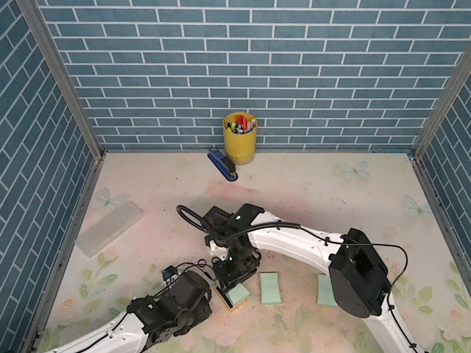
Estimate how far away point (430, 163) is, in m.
1.218
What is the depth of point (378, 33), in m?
0.933
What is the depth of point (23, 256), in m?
0.858
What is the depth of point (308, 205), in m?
1.086
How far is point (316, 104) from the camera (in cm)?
111.9
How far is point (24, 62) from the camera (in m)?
0.867
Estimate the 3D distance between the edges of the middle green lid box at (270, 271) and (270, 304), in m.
0.086
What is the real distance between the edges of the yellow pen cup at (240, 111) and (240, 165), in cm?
18.4
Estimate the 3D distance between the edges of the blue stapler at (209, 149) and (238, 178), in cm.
14.8
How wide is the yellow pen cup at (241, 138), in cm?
10.9
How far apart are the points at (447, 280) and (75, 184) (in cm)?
118.0
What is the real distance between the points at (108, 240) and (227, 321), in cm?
42.4
